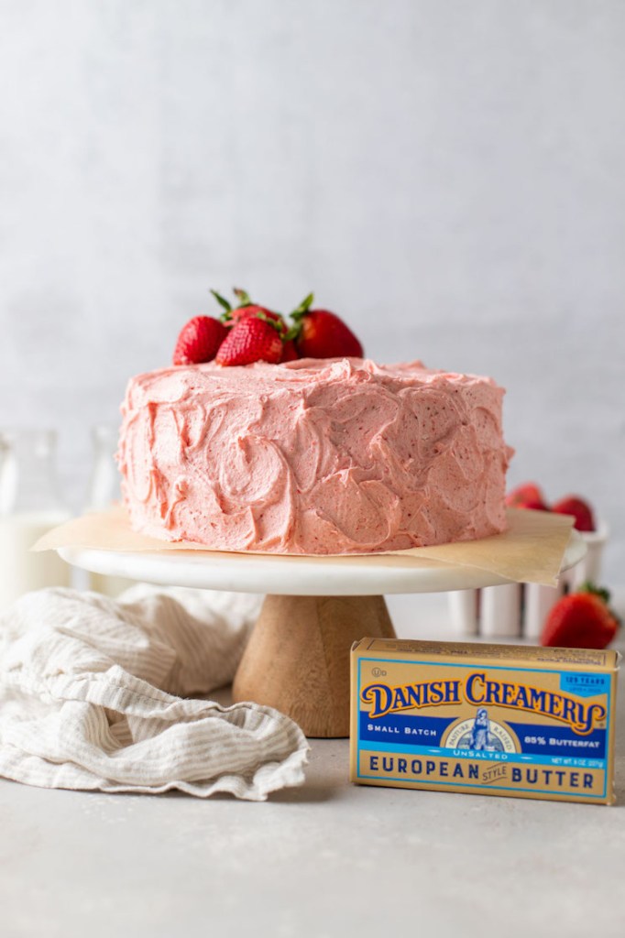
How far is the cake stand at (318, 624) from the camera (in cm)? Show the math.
Opposite edges: (52, 545), (583, 548)
Physical size ~ 27.5 cm
Size in the image = sqrt((583 - 52)**2 + (548 - 545)**2) = 531 px
Focal length ~ 1860 px
Depth = focal length * physical size / size in the image = 1860 * 27.5 / 531 = 96.3 cm
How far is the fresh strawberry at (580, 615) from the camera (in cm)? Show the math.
Opposite edges: (545, 623), (620, 623)
Physical size ~ 4.5 cm
Size in the image = 620 - 545 = 75 px
Depth = focal length * physical size / size in the image = 1860 * 4.5 / 75 = 111.6 cm
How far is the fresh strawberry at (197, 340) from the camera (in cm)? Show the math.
Opposite edges: (176, 339), (224, 339)
Physical size ~ 2.6 cm
Size in the image = 224 - 176 = 48 px
Depth = focal length * physical size / size in the image = 1860 * 2.6 / 48 = 100.8 cm
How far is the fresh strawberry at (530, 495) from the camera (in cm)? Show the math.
Opposite edges: (507, 502), (549, 507)
Physical size ~ 2.8 cm
Size in the image = sqrt((549 - 507)**2 + (507 - 502)**2) = 42 px
Depth = focal length * physical size / size in the image = 1860 * 2.8 / 42 = 124.0 cm
